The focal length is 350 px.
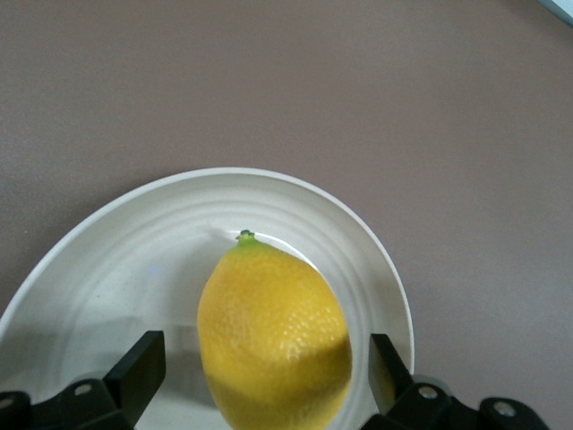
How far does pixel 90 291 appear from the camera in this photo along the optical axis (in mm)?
146

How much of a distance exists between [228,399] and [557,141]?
0.329 m

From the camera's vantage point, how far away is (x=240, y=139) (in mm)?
186

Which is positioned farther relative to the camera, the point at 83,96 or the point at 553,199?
the point at 553,199

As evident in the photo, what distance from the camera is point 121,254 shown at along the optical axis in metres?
0.150

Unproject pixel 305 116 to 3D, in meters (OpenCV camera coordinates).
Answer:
(0.010, -0.060, 0.201)

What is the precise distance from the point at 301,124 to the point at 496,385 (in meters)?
0.237

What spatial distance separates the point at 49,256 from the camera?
0.127 metres

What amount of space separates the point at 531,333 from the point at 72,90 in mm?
347

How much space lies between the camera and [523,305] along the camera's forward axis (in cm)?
27.0

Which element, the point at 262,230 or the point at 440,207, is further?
the point at 440,207

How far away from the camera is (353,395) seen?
197 millimetres

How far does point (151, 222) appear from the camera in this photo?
15.3 cm

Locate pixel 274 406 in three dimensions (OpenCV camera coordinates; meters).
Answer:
(-0.005, 0.064, 0.119)

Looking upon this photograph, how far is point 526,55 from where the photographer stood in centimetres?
28.1

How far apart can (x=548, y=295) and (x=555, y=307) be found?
14 millimetres
